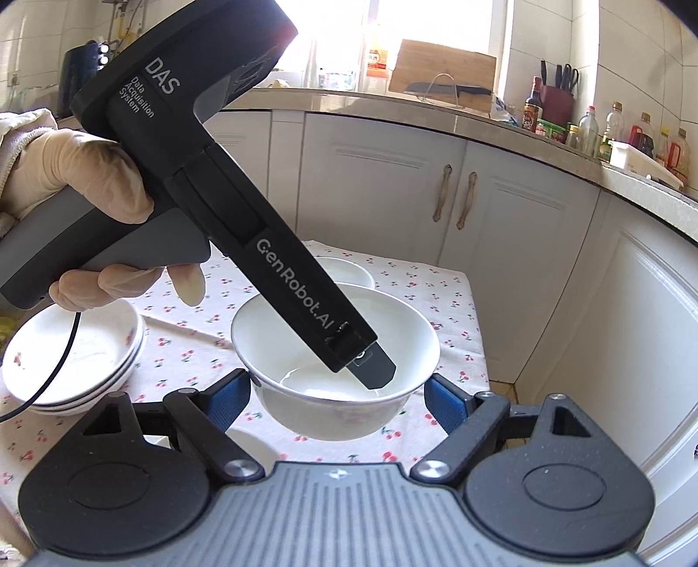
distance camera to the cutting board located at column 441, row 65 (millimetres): 861
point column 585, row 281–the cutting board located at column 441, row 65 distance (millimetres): 831
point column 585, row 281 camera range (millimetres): 641
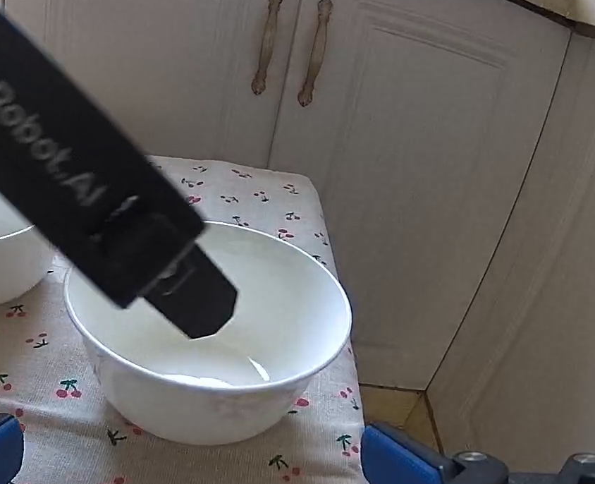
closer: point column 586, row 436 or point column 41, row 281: point column 41, row 281
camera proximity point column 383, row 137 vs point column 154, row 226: point column 154, row 226
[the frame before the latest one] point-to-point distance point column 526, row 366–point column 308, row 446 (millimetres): 905
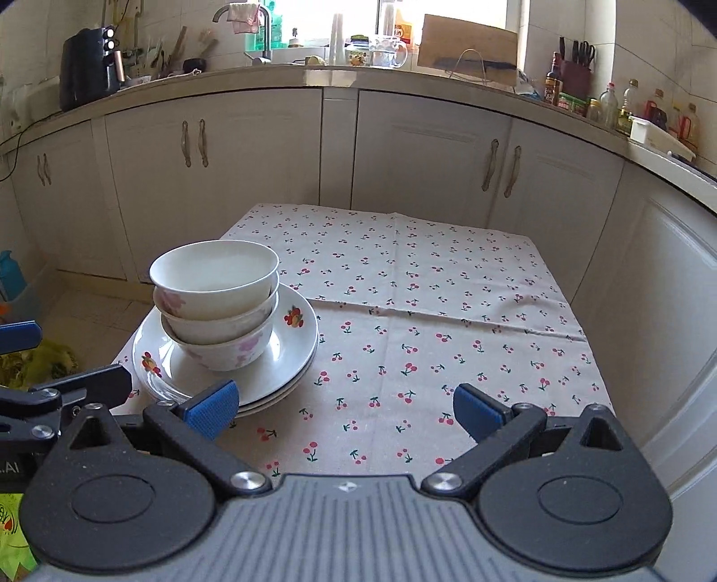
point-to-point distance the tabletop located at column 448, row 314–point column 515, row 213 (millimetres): 583
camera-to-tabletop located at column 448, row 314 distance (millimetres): 397
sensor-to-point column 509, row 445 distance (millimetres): 67
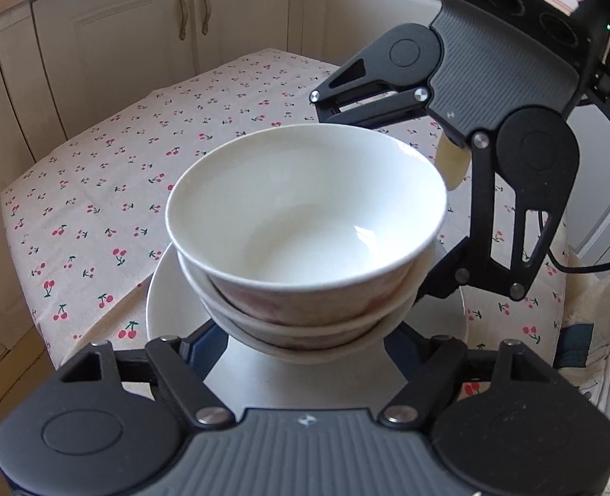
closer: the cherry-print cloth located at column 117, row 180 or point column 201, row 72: cherry-print cloth located at column 117, row 180
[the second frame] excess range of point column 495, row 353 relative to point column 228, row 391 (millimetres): 598
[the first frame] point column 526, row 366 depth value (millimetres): 897
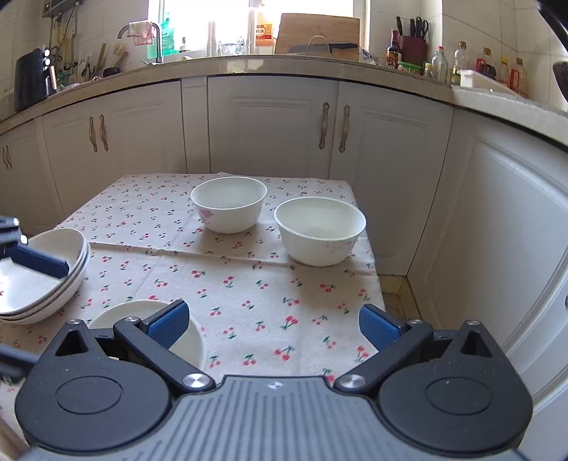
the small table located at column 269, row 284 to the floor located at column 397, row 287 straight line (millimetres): 895
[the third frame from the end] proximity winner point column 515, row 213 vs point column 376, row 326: point column 376, row 326
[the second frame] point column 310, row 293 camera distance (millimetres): 224
